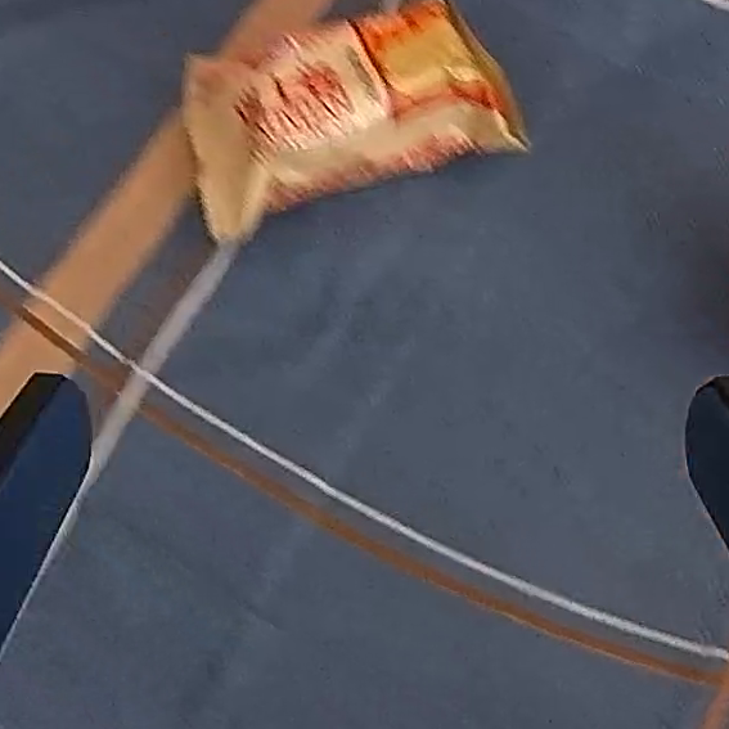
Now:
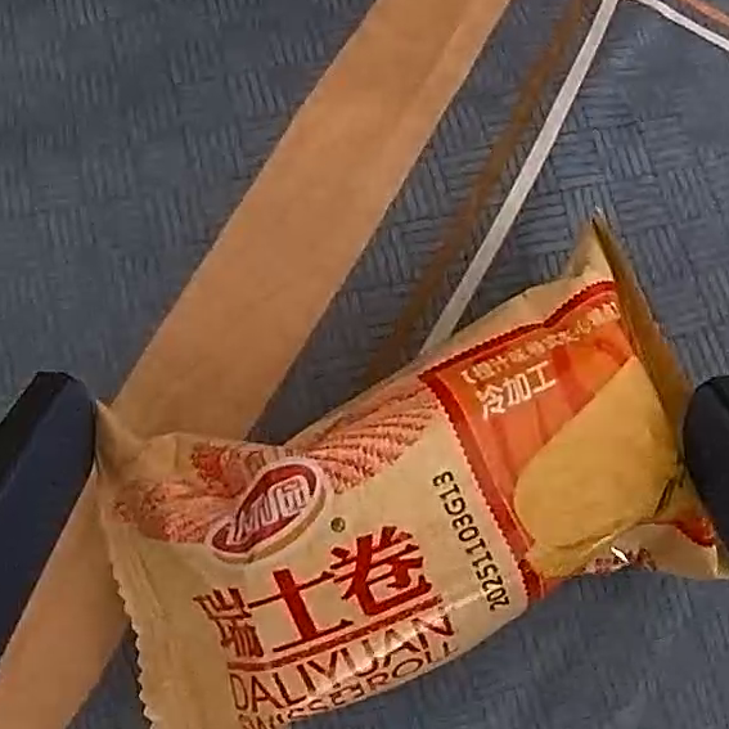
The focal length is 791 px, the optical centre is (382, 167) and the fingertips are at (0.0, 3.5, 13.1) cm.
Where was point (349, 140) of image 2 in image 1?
out of view
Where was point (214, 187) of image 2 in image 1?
out of view
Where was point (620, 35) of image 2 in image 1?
out of view
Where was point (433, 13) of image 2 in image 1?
out of view
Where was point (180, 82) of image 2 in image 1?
out of view
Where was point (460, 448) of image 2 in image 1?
[359, 42]
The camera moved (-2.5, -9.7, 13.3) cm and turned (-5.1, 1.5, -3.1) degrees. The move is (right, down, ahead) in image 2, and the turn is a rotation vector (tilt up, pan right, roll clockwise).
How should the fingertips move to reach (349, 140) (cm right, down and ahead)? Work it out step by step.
In image 1: out of view, so can't triangulate
Estimated depth ≈ 15.8 cm
Right of the camera = (x − centre x) × depth ÷ focal length = (349 − 382) × 15.8 ÷ 791 = -0.7 cm
Down from the camera = (y − centre y) × depth ÷ focal length = (140 − 167) × 15.8 ÷ 791 = -0.5 cm
From the fingertips = (right, down, depth) − fingertips = (-0.7, -0.5, 15.8) − (0.0, 3.5, 13.1) = (-0.7, -4.0, 2.7) cm
If I closed now, would that point be between the fingertips? no
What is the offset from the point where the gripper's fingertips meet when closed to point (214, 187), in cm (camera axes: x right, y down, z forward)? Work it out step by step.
In image 1: out of view, so can't triangulate
Estimated depth ≈ 15.3 cm
Right of the camera = (x − centre x) × depth ÷ focal length = (214 − 382) × 15.3 ÷ 791 = -3.2 cm
Down from the camera = (y − centre y) × depth ÷ focal length = (187 − 167) × 15.3 ÷ 791 = 0.4 cm
From the fingertips = (right, down, depth) − fingertips = (-3.2, 0.4, 15.3) − (0.0, 3.5, 13.1) = (-3.2, -3.1, 2.2) cm
If I closed now, would that point be between the fingertips? no
